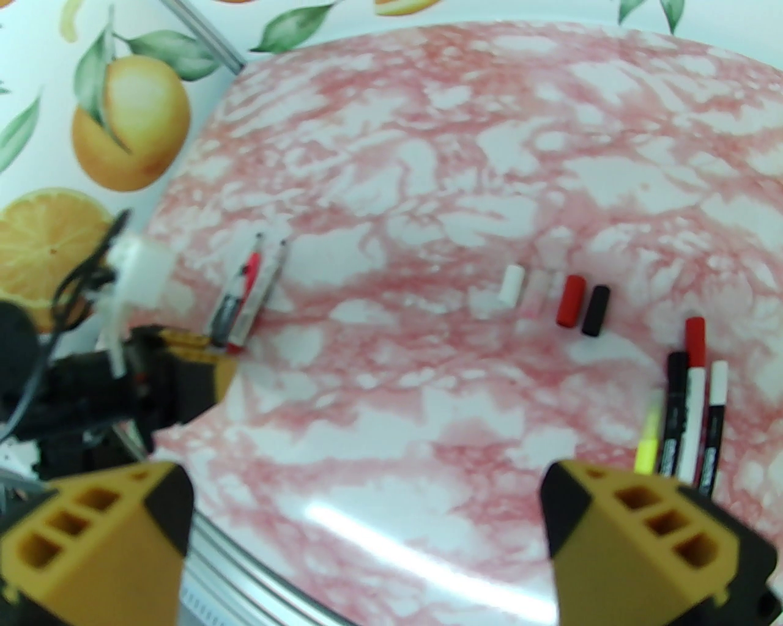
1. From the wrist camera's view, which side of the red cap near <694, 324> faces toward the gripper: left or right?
left
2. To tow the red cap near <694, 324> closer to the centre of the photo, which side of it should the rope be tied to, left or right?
left
